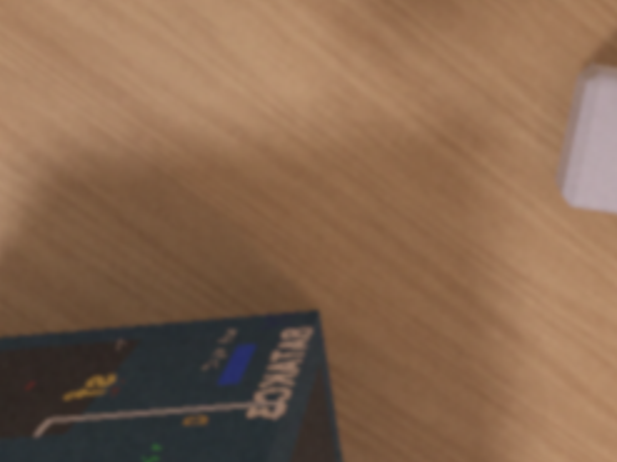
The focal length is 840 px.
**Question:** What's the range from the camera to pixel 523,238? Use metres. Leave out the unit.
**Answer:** 0.198

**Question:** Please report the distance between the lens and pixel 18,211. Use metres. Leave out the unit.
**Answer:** 0.215

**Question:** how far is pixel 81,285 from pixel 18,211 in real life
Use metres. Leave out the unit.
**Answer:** 0.023

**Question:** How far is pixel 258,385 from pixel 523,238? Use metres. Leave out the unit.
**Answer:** 0.073

